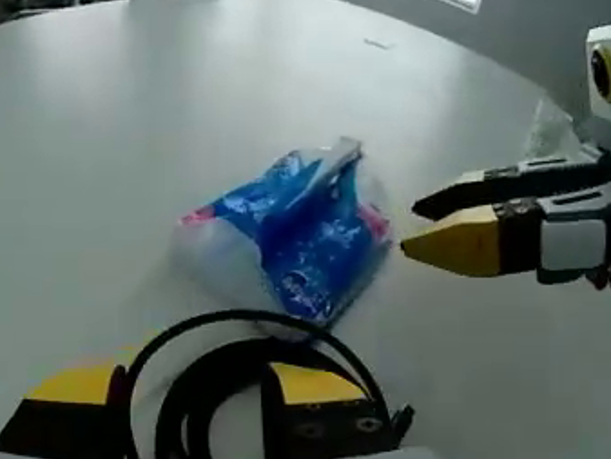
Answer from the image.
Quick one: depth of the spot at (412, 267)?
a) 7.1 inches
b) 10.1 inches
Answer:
b
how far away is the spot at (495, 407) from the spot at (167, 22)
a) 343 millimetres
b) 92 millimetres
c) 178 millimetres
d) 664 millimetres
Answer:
d
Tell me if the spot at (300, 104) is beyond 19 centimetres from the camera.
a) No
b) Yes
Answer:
b
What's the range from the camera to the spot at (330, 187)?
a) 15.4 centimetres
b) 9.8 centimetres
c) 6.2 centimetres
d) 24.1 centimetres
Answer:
d
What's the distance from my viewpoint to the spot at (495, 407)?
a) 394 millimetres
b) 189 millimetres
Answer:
b
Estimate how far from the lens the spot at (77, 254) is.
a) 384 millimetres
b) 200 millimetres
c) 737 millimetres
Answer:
b
